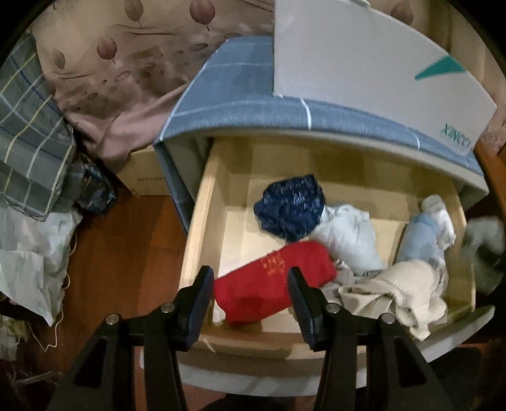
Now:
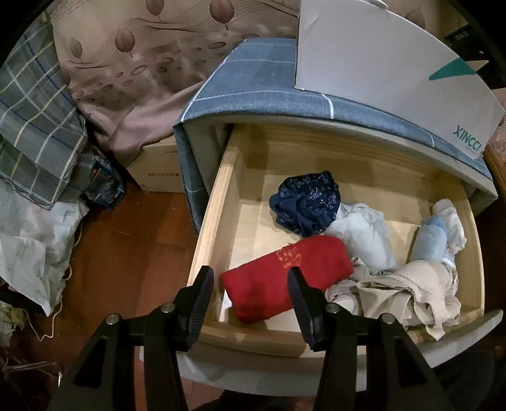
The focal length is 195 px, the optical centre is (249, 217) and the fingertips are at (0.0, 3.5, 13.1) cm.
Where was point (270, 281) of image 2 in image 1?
[257, 287]
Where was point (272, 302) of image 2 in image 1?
[260, 307]
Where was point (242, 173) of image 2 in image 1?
[226, 180]
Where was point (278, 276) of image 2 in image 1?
[264, 283]
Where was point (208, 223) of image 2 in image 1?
[194, 233]
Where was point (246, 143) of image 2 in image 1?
[229, 150]
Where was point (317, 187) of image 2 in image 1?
[300, 192]
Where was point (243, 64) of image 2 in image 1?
[222, 70]
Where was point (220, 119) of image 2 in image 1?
[197, 136]
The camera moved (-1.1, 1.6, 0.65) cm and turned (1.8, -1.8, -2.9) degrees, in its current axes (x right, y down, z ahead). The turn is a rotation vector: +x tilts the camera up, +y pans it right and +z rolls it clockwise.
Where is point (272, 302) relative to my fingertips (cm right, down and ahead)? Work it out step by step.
Match in image 1: (260, 307)
Lens distortion: too large to triangulate
Depth ≈ 16.8 cm
Right of the camera ≈ 2.1 cm
Down from the camera ≈ 7.9 cm
Offset = (right, down, depth) - fingertips = (2.1, 7.9, 16.8) - (0.0, 3.5, 13.1) = (2.1, 4.4, 3.7) cm
Would the fingertips close on that exact spot? no
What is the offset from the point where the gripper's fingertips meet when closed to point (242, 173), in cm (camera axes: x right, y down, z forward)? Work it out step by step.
Match in image 1: (226, 180)
Lens distortion: too large to triangulate
Depth ≈ 25.6 cm
Right of the camera = (x - centre x) · depth / focal length = (242 - 249) · 25.6 / 195 = -0.9 cm
Down from the camera = (y - centre y) · depth / focal length = (173 - 217) · 25.6 / 195 = -5.8 cm
Offset = (right, down, depth) - fingertips = (-0.9, -5.8, 25.6) - (0.0, 3.5, 13.1) = (-0.9, -9.3, 12.5) cm
Would the fingertips close on that exact spot? no
